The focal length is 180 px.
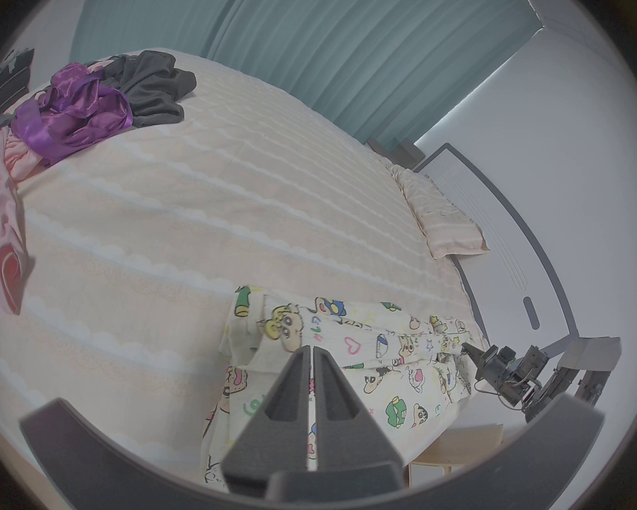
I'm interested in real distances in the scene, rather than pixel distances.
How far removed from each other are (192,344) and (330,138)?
0.84 m

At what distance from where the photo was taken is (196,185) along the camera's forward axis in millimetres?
207

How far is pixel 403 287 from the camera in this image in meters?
0.39

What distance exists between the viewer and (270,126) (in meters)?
0.44

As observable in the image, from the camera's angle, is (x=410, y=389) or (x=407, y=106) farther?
(x=407, y=106)

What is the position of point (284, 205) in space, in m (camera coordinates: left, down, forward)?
(0.056, -0.081, 0.289)

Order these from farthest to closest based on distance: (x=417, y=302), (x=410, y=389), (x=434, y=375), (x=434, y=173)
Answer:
(x=434, y=173) > (x=417, y=302) > (x=434, y=375) > (x=410, y=389)

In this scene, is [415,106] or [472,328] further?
[415,106]

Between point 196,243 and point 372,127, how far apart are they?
5.534 feet

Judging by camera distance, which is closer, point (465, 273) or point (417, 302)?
point (417, 302)

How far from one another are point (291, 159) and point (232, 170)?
17.6cm

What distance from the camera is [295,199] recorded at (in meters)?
0.31

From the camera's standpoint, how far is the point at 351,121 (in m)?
1.25

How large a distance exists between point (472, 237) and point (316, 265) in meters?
0.93

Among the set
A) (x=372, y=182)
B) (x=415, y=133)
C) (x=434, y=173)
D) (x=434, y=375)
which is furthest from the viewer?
(x=415, y=133)

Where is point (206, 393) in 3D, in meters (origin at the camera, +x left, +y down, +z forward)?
(0.091, 0.114, 0.111)

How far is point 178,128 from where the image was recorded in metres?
0.23

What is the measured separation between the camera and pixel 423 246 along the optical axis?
2.085 feet

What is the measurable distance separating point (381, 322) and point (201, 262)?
25.3cm

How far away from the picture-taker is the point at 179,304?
0.14m

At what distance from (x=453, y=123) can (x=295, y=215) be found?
171.4 centimetres

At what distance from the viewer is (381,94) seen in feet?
3.49

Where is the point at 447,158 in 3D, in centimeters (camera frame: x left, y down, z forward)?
(-94.7, -70.0, 107.5)
